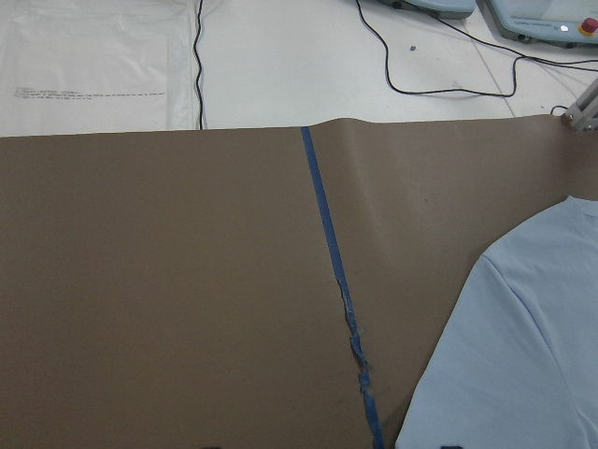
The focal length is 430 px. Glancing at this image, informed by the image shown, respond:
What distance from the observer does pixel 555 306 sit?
1.461 ft

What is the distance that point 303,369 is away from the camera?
37.9 cm

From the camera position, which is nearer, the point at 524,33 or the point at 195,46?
the point at 195,46

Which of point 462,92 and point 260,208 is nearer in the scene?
point 260,208

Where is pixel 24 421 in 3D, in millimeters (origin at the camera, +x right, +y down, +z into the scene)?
(-210, 148, 330)

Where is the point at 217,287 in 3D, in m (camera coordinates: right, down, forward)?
(-0.077, 0.056, 0.406)

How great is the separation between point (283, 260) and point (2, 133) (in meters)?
0.437

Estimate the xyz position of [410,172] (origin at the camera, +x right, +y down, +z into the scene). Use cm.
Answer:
(13.0, -6.4, 50.9)

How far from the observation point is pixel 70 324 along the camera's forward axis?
0.371 m

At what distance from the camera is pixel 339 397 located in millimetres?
372

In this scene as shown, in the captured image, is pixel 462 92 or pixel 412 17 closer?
pixel 462 92

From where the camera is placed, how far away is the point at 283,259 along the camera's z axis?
0.430m

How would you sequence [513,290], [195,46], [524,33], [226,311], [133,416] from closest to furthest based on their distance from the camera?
1. [133,416]
2. [226,311]
3. [513,290]
4. [195,46]
5. [524,33]

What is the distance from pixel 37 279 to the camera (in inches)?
15.19

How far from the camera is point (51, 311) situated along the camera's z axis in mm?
374

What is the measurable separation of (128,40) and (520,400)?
72.8cm

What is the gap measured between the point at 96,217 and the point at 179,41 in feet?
1.369

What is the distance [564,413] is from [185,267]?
370 millimetres

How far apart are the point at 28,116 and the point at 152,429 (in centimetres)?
47.9

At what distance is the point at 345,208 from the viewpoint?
47.1 centimetres

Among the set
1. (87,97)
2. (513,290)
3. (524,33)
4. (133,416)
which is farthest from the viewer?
(524,33)

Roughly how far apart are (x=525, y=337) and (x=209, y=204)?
0.340 meters

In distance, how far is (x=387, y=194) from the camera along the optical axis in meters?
0.488
